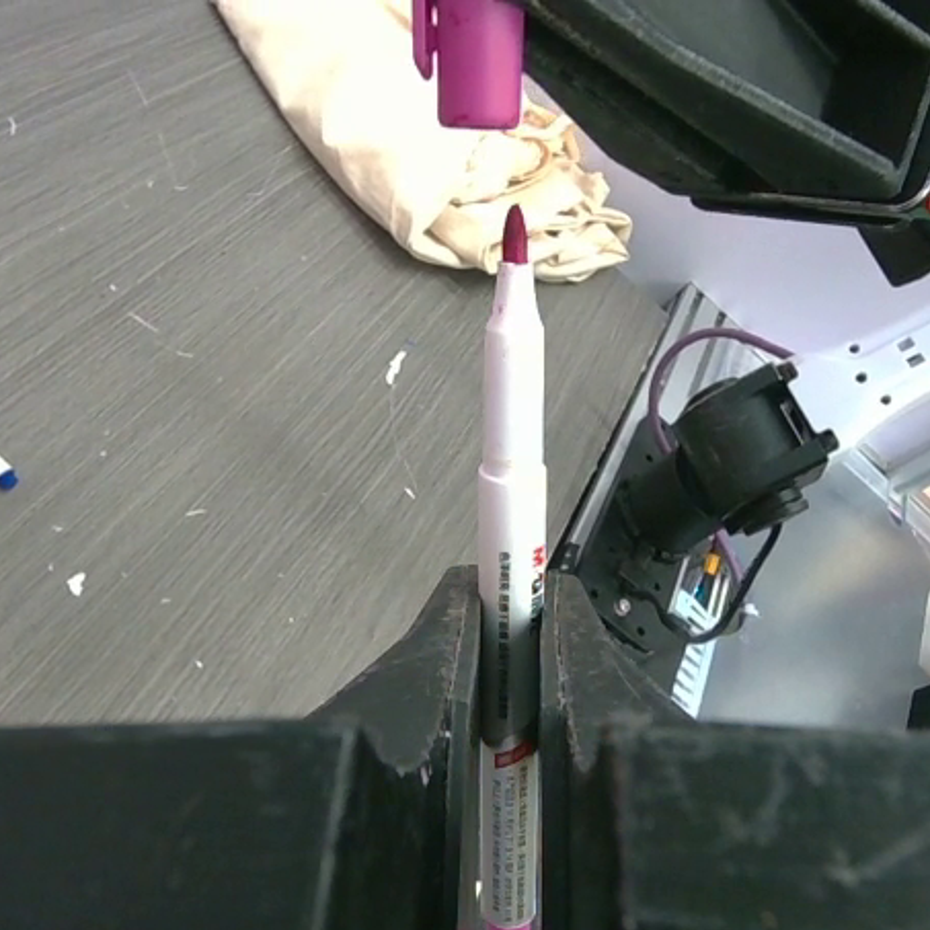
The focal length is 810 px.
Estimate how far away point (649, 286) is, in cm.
79.8
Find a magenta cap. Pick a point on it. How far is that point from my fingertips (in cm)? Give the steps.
Where the fingertips would meet: pixel (503, 588), depth ≈ 14.9 cm
Magenta cap: pixel (471, 35), depth ≈ 9.8 cm
Forward = object depth − fingertip depth = 9.8 − 14.9 = -5.1 cm
Right of the fingertips ≈ -0.3 cm
Down from the fingertips ≈ -7.3 cm
Straight-line distance = √(forward² + right² + down²) = √((-5.1)² + (-0.3)² + (-7.3)²) = 8.9 cm
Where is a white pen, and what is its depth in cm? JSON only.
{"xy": [512, 477], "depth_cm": 11.1}
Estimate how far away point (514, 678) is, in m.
0.121
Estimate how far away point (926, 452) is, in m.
0.786
